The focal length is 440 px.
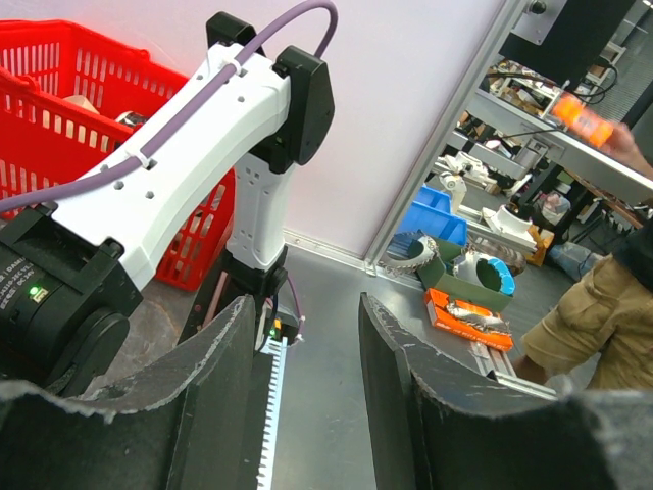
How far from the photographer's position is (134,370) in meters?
0.535

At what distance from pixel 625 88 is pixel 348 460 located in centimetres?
588.1

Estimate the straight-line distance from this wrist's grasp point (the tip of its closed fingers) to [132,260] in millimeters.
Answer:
138

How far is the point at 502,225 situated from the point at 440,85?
0.753 metres

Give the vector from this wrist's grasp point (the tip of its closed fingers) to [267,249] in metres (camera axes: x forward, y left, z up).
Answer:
(0.387, 0.065, 0.013)

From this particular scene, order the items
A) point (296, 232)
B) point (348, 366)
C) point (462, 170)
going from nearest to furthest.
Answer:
point (348, 366) < point (296, 232) < point (462, 170)

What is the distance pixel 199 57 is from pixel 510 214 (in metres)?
1.079

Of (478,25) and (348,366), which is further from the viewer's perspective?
(478,25)

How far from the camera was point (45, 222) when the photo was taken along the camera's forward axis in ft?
0.772

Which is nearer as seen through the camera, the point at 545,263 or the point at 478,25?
the point at 478,25

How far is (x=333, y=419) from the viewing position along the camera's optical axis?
23.59 inches

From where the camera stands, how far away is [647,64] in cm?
484.8

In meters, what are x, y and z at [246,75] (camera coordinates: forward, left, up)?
(0.306, 0.056, 0.119)

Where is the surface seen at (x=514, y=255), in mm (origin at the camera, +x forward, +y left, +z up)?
(1434, -602, -35)

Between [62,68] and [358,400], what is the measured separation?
2.512 ft

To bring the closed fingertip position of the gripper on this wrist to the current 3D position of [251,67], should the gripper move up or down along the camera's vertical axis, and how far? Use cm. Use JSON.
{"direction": "up", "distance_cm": 14.3}

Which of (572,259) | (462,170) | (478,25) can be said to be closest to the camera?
(478,25)

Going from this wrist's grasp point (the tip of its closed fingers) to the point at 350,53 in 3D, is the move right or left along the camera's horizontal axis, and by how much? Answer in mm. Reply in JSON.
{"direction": "right", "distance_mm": 49}

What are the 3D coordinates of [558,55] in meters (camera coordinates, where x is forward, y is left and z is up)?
(0.867, -0.450, 0.369)

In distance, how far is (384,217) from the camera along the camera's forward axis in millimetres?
948

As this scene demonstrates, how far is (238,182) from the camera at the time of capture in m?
0.451

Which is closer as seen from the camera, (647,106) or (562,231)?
(562,231)

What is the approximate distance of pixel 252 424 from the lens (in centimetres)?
53.7

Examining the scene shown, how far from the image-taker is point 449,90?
81.8cm

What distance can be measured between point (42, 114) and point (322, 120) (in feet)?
1.269

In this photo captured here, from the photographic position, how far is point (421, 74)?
0.802 metres

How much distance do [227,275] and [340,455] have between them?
27.8cm
